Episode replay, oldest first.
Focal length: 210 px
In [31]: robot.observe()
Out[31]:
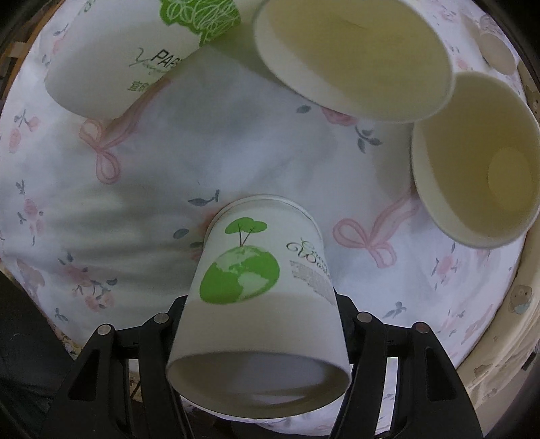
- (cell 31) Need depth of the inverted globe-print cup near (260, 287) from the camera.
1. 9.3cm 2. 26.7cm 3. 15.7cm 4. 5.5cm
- 4
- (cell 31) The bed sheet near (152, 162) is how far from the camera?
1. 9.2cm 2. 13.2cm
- 1
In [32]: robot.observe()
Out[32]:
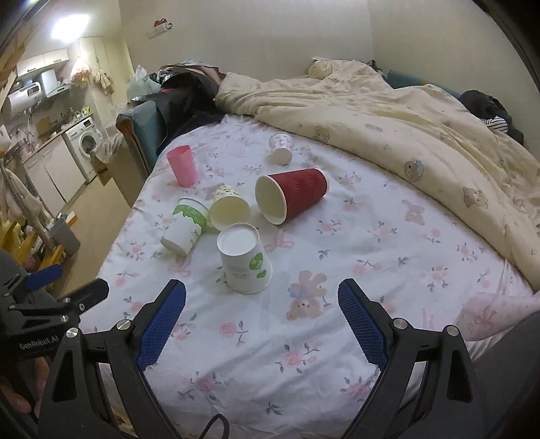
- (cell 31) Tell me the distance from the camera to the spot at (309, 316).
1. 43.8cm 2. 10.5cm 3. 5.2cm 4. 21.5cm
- 3
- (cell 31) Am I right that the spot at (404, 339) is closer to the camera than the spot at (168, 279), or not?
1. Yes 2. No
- 1
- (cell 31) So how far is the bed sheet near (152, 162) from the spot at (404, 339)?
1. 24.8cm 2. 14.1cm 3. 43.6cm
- 2
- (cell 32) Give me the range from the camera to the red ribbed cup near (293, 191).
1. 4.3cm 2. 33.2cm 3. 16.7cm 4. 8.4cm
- 2
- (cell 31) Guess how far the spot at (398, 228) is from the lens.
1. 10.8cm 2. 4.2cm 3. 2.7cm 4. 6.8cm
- 1
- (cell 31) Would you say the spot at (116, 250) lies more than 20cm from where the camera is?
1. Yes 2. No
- 2
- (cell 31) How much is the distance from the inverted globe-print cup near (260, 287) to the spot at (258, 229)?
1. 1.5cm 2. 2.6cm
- 2
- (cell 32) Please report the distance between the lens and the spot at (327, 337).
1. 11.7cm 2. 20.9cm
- 2
